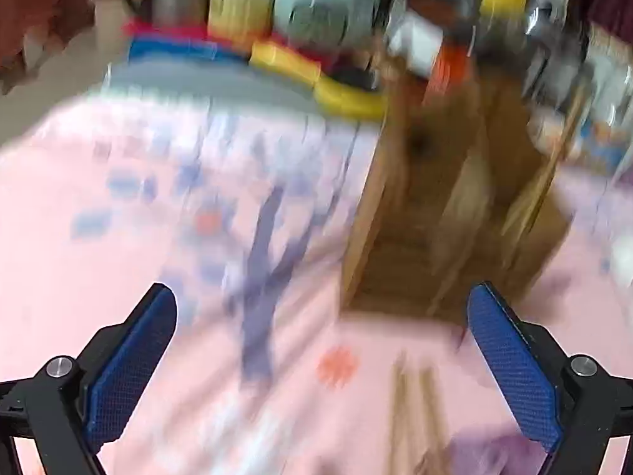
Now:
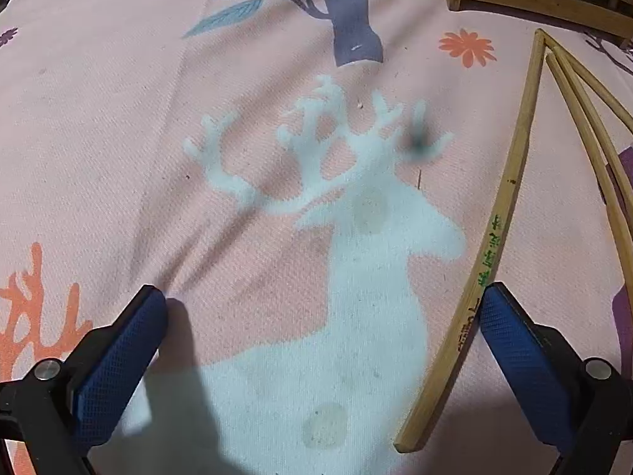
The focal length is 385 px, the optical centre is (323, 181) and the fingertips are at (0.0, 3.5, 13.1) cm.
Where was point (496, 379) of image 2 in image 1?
out of view
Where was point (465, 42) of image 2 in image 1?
[338, 360]
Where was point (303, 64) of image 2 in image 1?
[218, 379]
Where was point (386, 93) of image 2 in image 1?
[271, 409]
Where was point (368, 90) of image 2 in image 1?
[259, 407]
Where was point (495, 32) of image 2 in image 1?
[365, 349]
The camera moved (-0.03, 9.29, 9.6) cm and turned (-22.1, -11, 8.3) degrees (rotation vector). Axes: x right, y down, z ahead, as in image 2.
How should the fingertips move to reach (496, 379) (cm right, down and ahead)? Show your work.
In image 1: out of view, so can't triangulate
Depth by eye ~ 9.6 cm
Right of the camera ~ 5.2 cm
Down from the camera ~ 6.0 cm
Offset = (right, down, depth) - fingertips = (5.2, 6.0, 9.6) - (0.0, 3.5, 13.1) = (5.2, 2.5, -3.5) cm
Would closing now pinch that exact spot? no
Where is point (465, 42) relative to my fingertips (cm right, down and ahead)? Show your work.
In image 1: (338, 360)
Lens distortion: too large to triangulate
Depth by eye ~ 18.2 cm
Right of the camera ~ 7.4 cm
Down from the camera ~ -7.2 cm
Offset = (right, down, depth) - fingertips = (7.4, -7.2, 18.2) - (0.0, 3.5, 13.1) = (7.4, -10.7, 5.1) cm
Would closing now pinch that exact spot? no
